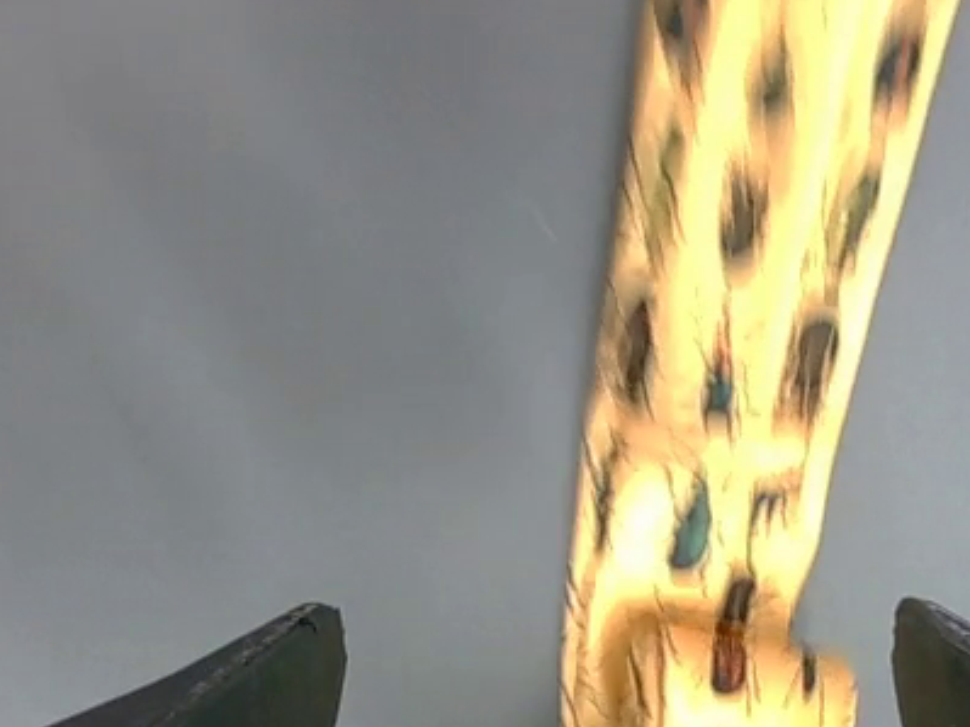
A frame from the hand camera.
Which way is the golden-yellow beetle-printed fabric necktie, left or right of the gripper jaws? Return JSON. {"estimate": "right"}
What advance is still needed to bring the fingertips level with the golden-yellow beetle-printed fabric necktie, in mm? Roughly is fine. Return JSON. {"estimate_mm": 123}
